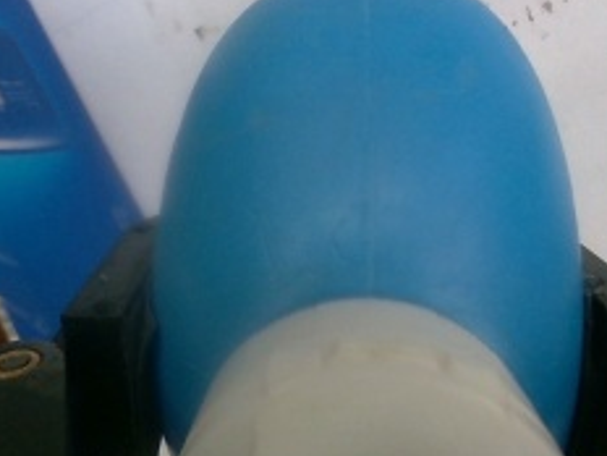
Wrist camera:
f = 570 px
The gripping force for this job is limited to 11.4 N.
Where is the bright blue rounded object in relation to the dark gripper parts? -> between them
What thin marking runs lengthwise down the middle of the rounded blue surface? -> seam
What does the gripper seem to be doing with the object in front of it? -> grasping
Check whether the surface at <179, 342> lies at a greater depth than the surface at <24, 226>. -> no
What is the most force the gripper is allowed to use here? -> 11.4 N
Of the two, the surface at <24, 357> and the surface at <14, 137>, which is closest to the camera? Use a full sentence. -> Looking at the surface at <24, 357> and the surface at <14, 137>, what sits nearer the lens is the surface at <24, 357>.
